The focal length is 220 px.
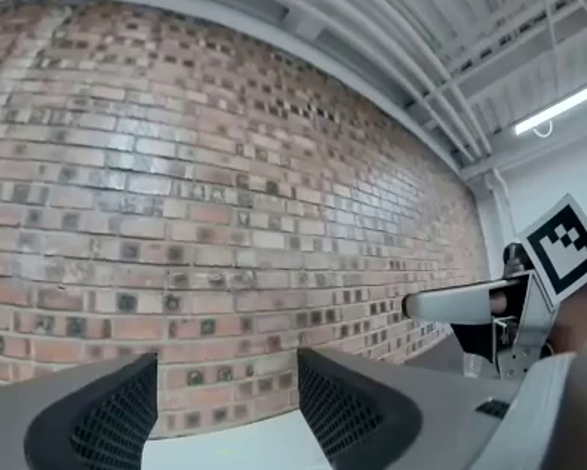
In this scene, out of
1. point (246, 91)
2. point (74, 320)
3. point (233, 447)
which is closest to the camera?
point (74, 320)

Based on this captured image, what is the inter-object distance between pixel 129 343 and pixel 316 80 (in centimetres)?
148.7

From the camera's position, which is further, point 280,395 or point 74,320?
point 280,395

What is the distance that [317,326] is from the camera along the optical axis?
2.365 feet

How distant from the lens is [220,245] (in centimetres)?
57.6

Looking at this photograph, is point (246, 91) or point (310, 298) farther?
point (246, 91)

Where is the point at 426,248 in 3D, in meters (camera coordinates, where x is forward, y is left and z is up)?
(1.435, -0.870, -0.081)

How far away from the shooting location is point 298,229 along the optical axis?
76.7 cm

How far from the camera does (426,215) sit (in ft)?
5.185

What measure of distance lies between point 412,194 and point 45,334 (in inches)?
74.36

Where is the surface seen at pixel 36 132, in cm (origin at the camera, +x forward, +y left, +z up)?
(31.0, 64.9, 29.1)

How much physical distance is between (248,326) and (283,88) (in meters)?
1.027

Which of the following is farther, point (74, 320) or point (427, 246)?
point (427, 246)

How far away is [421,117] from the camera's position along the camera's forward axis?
2401mm

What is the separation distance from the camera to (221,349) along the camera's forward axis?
509 mm

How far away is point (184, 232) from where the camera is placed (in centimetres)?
52.2

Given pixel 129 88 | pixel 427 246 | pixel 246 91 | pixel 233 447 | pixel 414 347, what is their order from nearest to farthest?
pixel 233 447 → pixel 129 88 → pixel 246 91 → pixel 414 347 → pixel 427 246

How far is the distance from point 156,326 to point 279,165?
651mm

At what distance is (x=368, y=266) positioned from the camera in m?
0.969

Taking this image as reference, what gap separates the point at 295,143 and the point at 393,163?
86.6 cm

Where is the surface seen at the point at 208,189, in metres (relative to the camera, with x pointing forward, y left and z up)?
(0.594, 0.237, 0.134)

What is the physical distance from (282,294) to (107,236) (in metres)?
0.506

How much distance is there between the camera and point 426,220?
1.562 m
